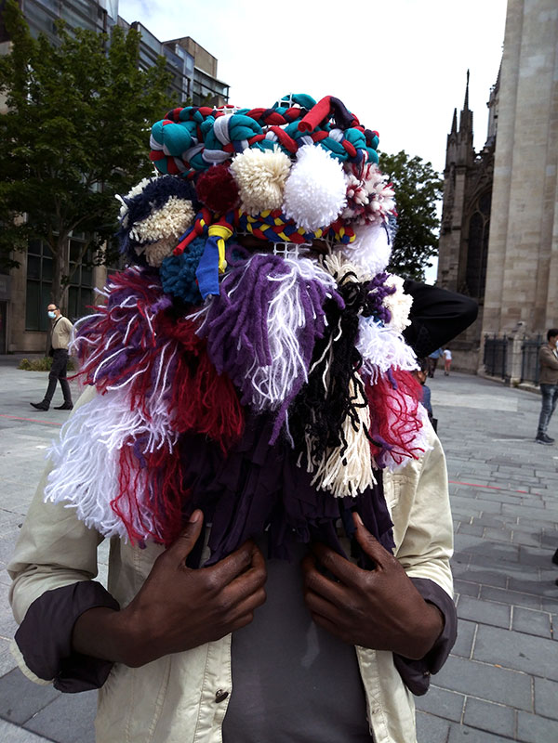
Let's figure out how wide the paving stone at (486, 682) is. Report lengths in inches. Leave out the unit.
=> 13.2
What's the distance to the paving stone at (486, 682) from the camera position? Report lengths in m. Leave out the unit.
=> 3.548
